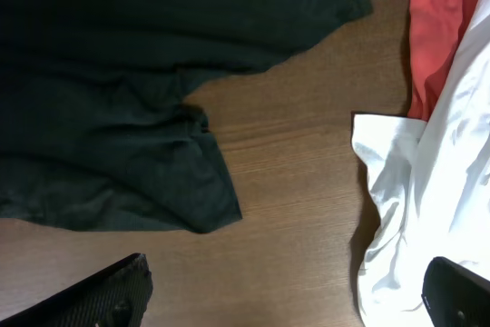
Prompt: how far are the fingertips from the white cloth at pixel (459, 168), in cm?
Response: I estimate 30.8 centimetres.

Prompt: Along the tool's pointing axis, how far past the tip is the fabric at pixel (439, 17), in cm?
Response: Something like 29.1 centimetres.

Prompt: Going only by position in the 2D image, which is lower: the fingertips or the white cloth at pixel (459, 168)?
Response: In the 2D image, the fingertips appear lower than the white cloth at pixel (459, 168).

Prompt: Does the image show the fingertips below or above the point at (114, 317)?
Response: In the image, the fingertips are above the point at (114, 317).

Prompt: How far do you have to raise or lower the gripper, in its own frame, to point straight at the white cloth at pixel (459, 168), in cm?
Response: You'd move 7.2 centimetres down.

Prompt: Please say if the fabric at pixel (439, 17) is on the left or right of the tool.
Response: Looks like right.

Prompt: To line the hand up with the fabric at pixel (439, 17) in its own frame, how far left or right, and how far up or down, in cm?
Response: It's 16.8 centimetres right and 8.3 centimetres up in the gripper's frame.

